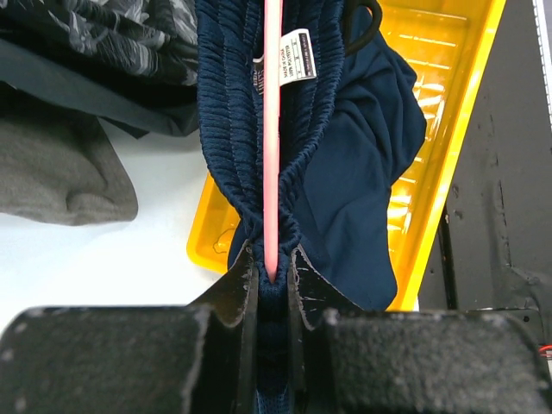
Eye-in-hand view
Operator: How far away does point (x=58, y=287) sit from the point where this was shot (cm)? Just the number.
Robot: 47.5
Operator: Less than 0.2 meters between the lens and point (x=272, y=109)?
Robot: yes
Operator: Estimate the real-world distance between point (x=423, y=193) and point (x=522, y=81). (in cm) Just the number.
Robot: 16.9
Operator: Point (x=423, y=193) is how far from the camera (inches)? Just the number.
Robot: 14.8
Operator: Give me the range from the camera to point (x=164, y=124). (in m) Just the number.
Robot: 0.337
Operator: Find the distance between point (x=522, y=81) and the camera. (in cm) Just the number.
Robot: 37.7
